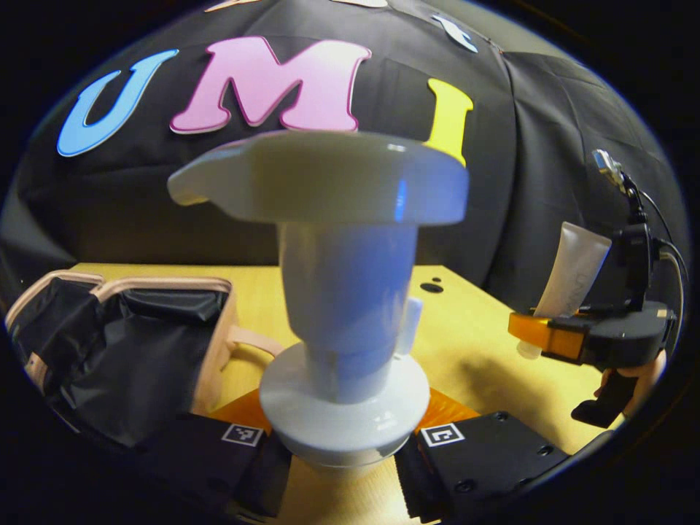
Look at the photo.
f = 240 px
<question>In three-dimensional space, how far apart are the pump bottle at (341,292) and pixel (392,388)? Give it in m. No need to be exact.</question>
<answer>Approximately 0.06 metres.</answer>
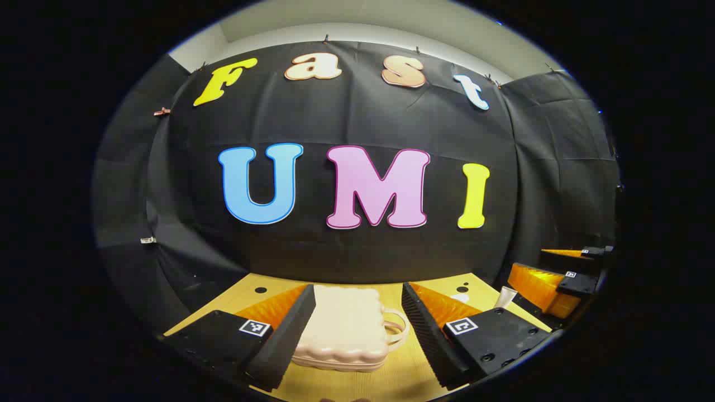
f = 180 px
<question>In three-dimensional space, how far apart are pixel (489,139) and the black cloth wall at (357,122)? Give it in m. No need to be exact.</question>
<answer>Approximately 0.63 metres.</answer>
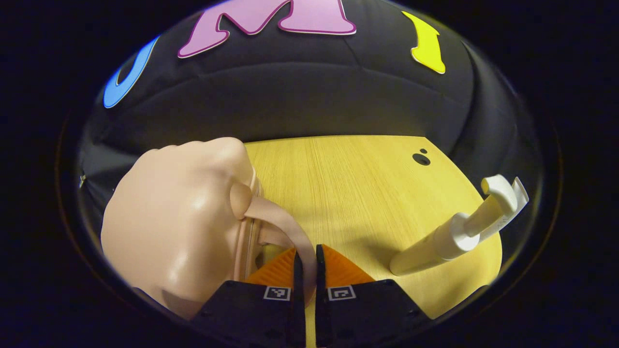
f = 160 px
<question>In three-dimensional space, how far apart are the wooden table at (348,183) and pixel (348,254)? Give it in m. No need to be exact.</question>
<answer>Approximately 0.14 metres.</answer>
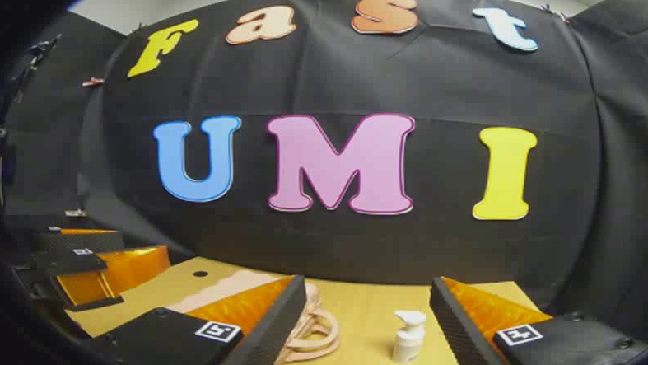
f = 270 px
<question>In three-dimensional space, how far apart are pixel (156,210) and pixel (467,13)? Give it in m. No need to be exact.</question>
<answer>Approximately 1.22 metres.</answer>
